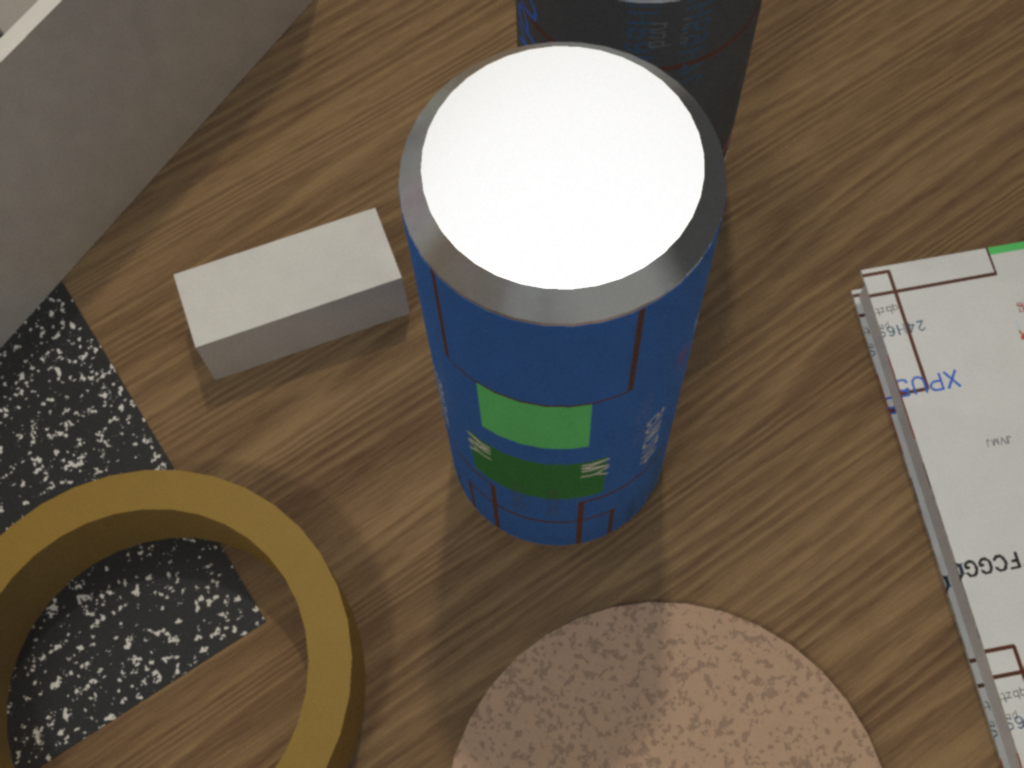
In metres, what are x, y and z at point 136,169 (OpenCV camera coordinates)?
(-0.103, -0.059, 0.354)

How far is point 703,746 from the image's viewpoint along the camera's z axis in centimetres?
29.6

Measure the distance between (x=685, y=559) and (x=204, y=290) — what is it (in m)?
0.138

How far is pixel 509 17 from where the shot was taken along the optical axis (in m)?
0.382

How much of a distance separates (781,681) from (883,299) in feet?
0.328

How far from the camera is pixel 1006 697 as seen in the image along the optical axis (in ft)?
0.953

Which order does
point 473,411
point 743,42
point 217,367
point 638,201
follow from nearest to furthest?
point 638,201 < point 473,411 < point 743,42 < point 217,367

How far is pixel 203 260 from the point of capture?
0.353 metres

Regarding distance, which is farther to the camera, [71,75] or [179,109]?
[179,109]

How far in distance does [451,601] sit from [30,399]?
124 mm

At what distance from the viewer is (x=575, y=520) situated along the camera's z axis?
0.296 meters

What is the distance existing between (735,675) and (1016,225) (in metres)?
0.148

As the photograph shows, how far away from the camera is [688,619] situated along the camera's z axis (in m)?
0.308

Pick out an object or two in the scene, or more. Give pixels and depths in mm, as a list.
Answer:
- block [292,294]: 325 mm

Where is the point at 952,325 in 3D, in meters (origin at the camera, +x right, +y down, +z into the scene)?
(0.111, -0.015, 0.326)

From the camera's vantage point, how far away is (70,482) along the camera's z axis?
1.080 feet

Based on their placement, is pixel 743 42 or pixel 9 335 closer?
pixel 743 42

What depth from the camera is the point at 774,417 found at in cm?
33.1
